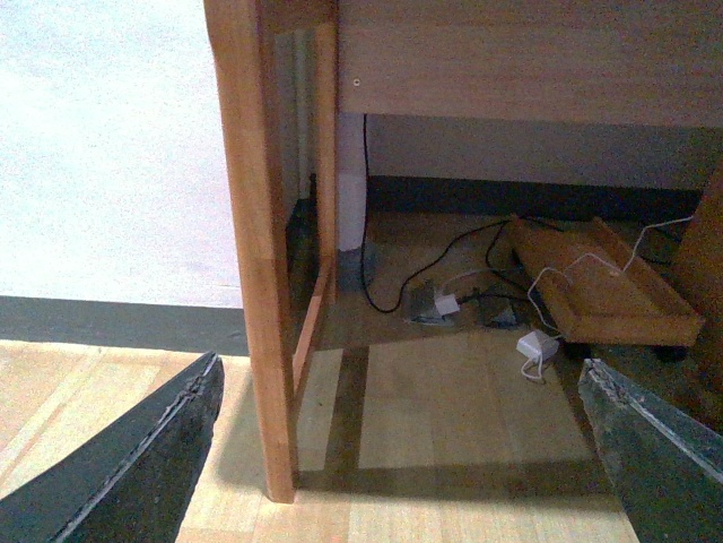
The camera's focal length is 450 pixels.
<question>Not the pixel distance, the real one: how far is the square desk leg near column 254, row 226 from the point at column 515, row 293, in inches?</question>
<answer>approximately 34.0 inches</answer>
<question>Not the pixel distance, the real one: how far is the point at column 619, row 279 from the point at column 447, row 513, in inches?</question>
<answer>approximately 28.4 inches</answer>
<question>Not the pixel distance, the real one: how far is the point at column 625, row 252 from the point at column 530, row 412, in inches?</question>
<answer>approximately 21.6 inches</answer>
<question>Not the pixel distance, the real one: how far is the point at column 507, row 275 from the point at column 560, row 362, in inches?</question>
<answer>approximately 12.7 inches</answer>
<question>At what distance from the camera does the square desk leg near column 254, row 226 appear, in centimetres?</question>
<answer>approximately 38.8 centimetres</answer>
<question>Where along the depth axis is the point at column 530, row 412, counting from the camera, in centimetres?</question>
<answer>approximately 78.8 centimetres</answer>
